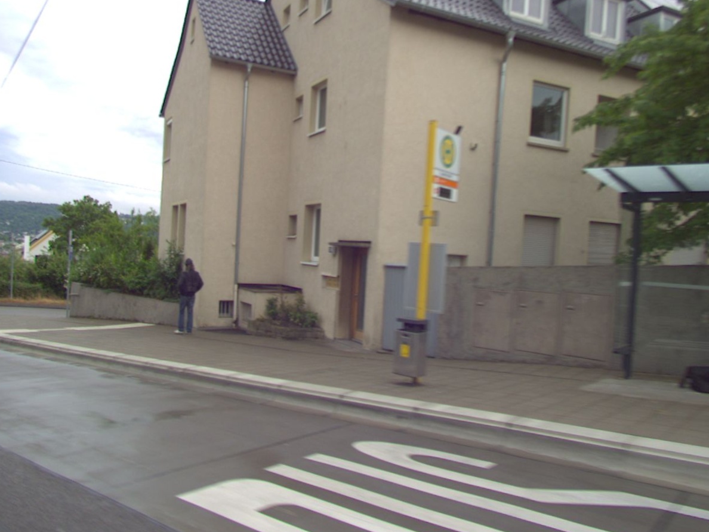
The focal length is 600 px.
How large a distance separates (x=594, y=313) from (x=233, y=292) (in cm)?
941

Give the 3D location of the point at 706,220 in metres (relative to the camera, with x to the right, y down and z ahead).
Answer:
(5.10, -0.65, 9.11)

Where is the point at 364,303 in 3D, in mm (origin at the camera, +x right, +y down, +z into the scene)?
(191, 749, 12236)

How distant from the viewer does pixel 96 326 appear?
56.6 feet

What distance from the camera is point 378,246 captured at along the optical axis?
1210 centimetres

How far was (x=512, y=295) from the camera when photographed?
1041 cm

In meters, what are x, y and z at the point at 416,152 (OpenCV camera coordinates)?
(1.25, -2.28, 12.39)

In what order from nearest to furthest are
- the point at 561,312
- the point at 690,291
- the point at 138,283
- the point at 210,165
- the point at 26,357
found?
1. the point at 690,291
2. the point at 561,312
3. the point at 26,357
4. the point at 210,165
5. the point at 138,283

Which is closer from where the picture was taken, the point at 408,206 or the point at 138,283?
the point at 408,206

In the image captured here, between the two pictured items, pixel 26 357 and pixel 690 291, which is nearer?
pixel 690 291

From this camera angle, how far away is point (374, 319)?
12144 mm

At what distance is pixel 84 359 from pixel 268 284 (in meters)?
6.61

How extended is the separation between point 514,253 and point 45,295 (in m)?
28.8

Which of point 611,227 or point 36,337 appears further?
point 611,227

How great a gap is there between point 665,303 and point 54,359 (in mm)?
10503

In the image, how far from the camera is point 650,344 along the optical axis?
9115 mm

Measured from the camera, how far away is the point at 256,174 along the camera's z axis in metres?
16.0

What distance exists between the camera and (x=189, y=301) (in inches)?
568

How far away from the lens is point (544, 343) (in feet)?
33.1

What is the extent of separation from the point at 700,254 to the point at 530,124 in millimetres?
6281

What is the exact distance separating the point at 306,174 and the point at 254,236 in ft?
7.49

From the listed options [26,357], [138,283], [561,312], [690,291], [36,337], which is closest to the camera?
[690,291]

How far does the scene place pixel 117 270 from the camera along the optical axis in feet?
60.2
